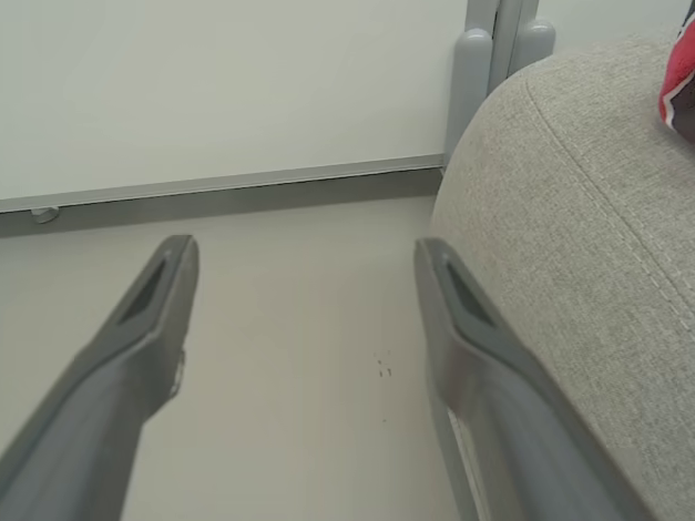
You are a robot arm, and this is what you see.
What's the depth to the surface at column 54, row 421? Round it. 3 inches
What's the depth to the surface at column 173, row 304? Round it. 4 inches
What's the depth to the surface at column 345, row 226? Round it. 30 inches
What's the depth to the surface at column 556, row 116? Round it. 12 inches
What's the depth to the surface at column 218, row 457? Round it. 21 inches
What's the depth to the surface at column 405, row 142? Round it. 28 inches
